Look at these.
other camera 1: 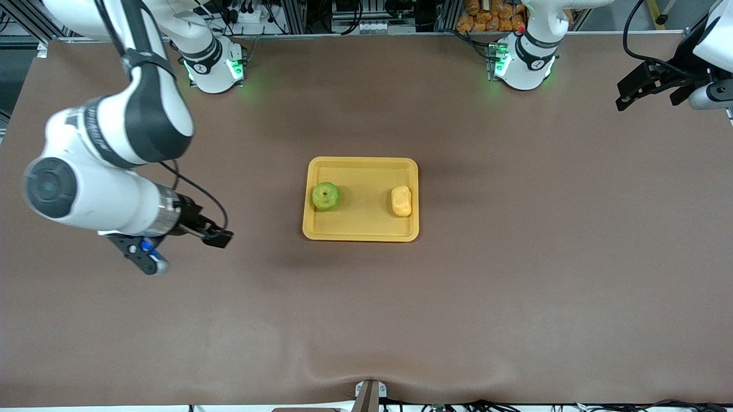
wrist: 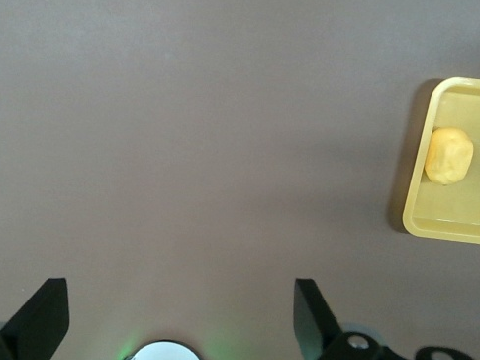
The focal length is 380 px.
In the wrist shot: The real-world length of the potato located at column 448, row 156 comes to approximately 9.0 cm.
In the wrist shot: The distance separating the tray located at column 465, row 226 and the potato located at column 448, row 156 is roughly 14.6 cm.
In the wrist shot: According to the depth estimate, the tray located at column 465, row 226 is 64.0 cm from the camera.
